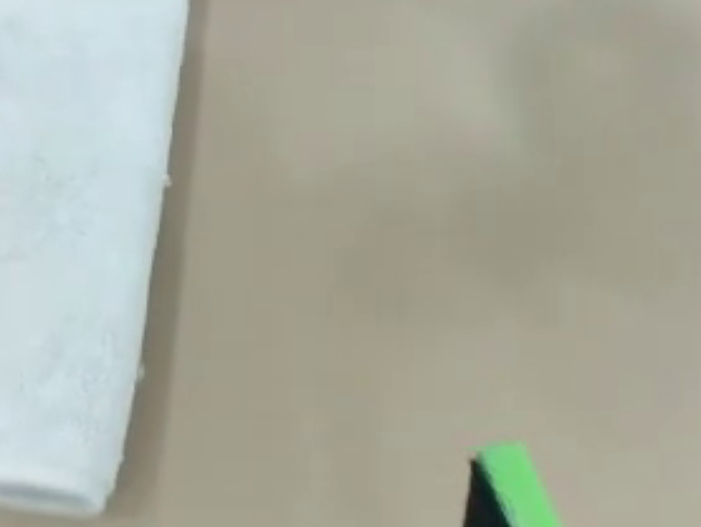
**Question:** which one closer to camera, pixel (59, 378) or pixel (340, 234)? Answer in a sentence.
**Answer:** When pixel (59, 378) and pixel (340, 234) are compared by distance to the camera, the closer is pixel (59, 378).

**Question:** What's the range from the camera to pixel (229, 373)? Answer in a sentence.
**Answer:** By my estimate, pixel (229, 373) is 0.331 metres from the camera.

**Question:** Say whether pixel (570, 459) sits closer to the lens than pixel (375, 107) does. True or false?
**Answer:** true

